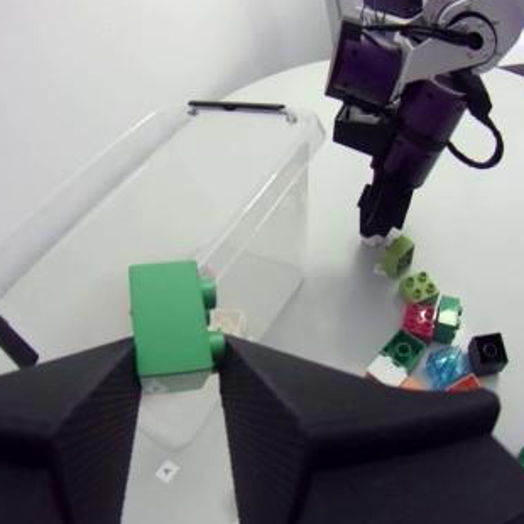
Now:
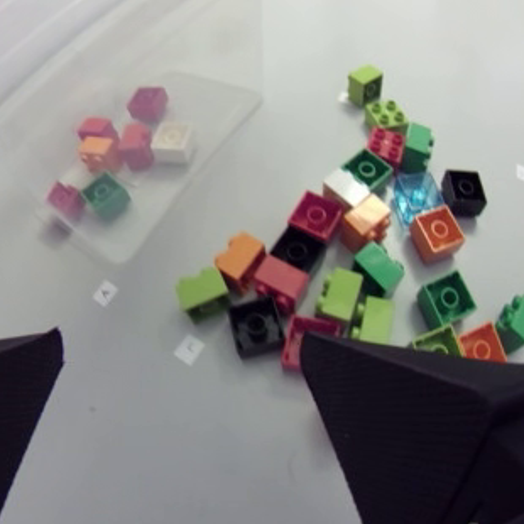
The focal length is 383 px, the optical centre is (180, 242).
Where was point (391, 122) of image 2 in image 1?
[423, 295]
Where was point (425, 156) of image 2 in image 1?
[454, 328]
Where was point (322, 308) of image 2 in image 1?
hidden
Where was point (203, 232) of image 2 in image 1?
hidden
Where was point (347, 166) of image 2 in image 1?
[386, 349]
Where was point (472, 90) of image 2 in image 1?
[493, 238]
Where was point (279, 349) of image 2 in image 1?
hidden
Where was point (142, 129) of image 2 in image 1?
hidden
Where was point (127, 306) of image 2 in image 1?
[188, 484]
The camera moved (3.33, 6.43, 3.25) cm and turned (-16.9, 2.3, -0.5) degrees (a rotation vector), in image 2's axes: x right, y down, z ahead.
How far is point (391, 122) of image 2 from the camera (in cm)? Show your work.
In image 1: (423, 295)
Lens distortion: too large to triangulate
Depth ≈ 28.8 cm
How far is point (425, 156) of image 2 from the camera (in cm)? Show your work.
In image 1: (454, 328)
Lens distortion: too large to triangulate
Depth ≈ 25.4 cm
